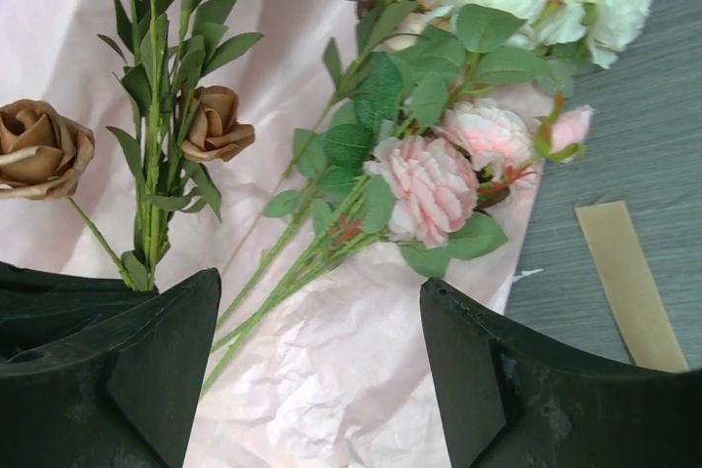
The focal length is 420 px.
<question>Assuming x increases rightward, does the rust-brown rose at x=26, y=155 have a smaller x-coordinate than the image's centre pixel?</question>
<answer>yes</answer>
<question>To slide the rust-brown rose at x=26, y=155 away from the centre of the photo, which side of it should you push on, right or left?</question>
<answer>right</answer>
